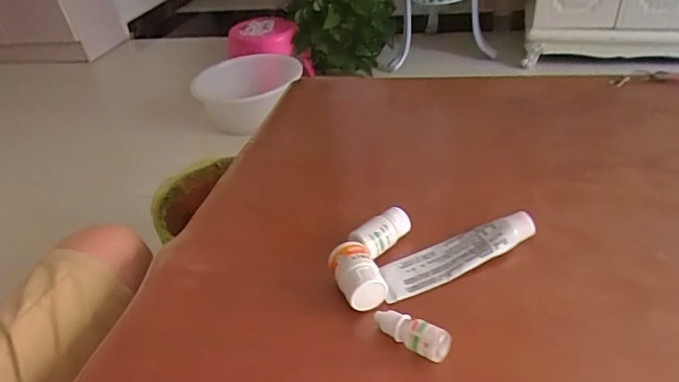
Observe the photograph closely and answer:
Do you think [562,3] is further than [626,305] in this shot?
Yes

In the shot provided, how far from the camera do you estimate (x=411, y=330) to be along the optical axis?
332 mm

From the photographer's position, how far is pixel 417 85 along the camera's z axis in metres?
0.678

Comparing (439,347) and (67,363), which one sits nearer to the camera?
(439,347)

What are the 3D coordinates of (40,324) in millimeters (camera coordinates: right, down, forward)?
(-260, 116, 421)

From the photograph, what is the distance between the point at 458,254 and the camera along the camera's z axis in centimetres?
39.5

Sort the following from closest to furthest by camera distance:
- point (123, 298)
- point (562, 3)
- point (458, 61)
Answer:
1. point (123, 298)
2. point (562, 3)
3. point (458, 61)

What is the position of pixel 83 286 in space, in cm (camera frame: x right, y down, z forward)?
(-24.4, 9.1, 46.1)

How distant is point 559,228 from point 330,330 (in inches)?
8.49

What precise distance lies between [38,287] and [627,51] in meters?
1.910

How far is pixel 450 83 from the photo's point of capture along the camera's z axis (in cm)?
67.4

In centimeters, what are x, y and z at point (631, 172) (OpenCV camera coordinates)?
(28.8, -1.9, 47.7)

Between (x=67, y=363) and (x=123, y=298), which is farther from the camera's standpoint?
(x=123, y=298)

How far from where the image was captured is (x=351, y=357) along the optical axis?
33.8 centimetres

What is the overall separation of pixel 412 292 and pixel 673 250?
20.6 centimetres

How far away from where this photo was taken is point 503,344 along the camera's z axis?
1.089 feet

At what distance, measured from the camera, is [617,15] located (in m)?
1.518

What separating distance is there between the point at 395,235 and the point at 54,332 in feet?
1.019

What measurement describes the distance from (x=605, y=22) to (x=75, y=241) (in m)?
1.663

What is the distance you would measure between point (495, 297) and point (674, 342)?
0.116m

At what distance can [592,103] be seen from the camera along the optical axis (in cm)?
58.1

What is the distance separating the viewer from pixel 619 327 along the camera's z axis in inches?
13.21

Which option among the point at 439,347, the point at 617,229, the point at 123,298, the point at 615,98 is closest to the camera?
the point at 439,347
